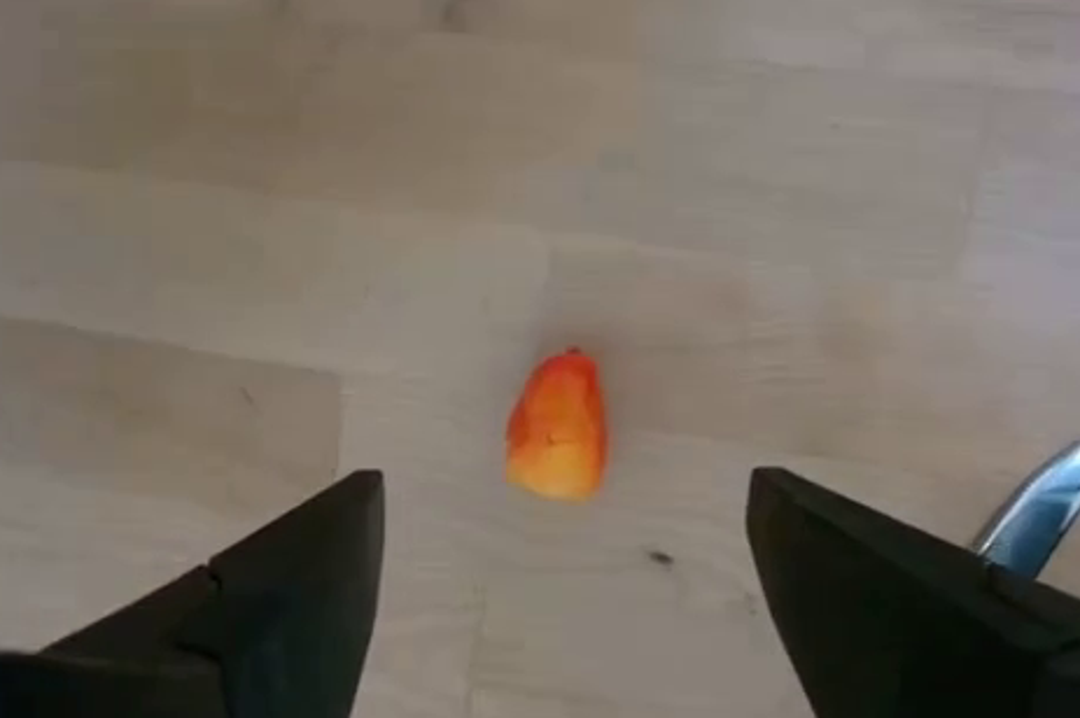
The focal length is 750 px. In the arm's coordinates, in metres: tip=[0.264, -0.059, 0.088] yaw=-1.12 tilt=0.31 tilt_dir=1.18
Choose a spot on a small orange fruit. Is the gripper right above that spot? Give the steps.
Small orange fruit: pixel (558, 427)
Where the gripper would land: (599, 408)
Offset right in the image: about -0.009 m
Offset up in the image: about -0.005 m
Image right, in the arm's axes = (cos(yaw), sin(yaw)) = (cos(-1.12), sin(-1.12)) = (0.436, -0.900)
Image up, in the arm's axes = (-sin(yaw), cos(yaw)) = (0.900, 0.436)
Move = offset right * image right + offset up * image up = -0.009 * (0.436, -0.900) + (-0.005) * (0.900, 0.436) = (-0.008, 0.006) m
New position = tip + move = (0.264, -0.059) + (-0.008, 0.006) = (0.256, -0.053) m
Distance to move = sqrt((-0.008)^2 + 0.006^2) = 0.010 m
Lined up (within 0.02 m)? 0.010 < 0.02, so yes
